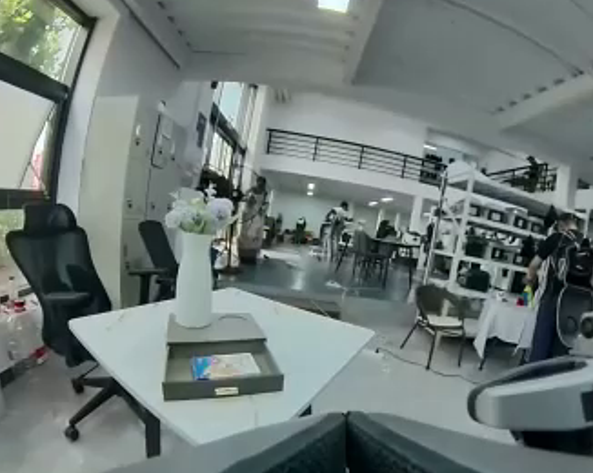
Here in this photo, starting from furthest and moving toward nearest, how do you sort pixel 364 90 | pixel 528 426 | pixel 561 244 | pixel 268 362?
pixel 364 90 → pixel 561 244 → pixel 268 362 → pixel 528 426

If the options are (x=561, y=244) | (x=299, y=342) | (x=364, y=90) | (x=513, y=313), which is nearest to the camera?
(x=299, y=342)

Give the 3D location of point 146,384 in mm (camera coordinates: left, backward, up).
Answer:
(315, -483, -284)

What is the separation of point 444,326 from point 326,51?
10.034 ft

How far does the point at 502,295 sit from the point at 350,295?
1803 millimetres

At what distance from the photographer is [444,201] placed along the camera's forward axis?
123.87 inches

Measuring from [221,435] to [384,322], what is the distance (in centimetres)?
310.6

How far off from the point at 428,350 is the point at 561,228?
5.591 feet

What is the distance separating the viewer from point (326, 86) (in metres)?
3.036

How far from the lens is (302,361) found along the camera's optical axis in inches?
25.75

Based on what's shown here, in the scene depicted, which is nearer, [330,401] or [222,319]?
[222,319]

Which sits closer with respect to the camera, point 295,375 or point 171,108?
point 295,375

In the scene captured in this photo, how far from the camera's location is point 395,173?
4.966 metres

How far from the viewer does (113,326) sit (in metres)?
0.724

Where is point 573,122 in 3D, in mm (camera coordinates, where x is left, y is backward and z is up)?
(-3181, -2234, 1556)

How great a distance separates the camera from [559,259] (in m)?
1.430

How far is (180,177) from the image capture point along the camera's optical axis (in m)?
2.773

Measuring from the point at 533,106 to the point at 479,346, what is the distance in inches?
105.37

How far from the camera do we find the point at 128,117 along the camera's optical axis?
1900mm

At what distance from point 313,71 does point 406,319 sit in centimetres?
315.9

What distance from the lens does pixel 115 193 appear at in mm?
1924

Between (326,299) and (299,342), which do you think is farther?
(326,299)

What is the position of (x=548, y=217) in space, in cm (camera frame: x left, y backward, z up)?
(-294.4, -246.6, 35.5)
